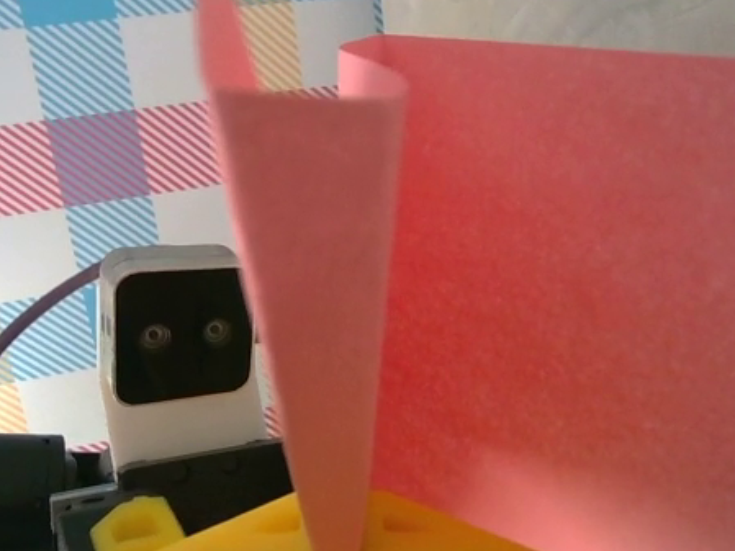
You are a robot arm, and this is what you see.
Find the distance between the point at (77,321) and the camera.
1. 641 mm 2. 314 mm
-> 1. 641 mm
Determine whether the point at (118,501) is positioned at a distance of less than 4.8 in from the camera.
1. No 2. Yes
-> 1. No
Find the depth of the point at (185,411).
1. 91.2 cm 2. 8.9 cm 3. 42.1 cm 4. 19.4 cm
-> 4. 19.4 cm
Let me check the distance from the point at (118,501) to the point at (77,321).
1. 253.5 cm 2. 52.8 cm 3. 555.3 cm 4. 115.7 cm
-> 2. 52.8 cm
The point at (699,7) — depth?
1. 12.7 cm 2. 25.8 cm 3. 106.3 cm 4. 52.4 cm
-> 2. 25.8 cm
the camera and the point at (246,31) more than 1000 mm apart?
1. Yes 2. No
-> 2. No
